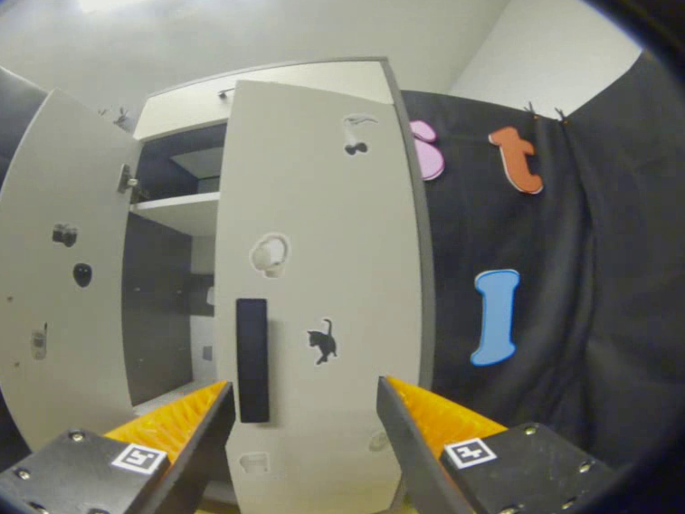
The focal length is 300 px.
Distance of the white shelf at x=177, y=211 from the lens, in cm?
Maybe 50 cm.
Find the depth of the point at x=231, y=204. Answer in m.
That's 0.30 m.
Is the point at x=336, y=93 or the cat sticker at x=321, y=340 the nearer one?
The cat sticker at x=321, y=340 is closest.
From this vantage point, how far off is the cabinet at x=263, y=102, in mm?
About 338 mm from the camera.
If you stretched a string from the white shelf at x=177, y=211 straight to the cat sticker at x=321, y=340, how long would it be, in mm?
407 mm or so.
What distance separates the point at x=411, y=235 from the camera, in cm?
Estimated at 38 cm.
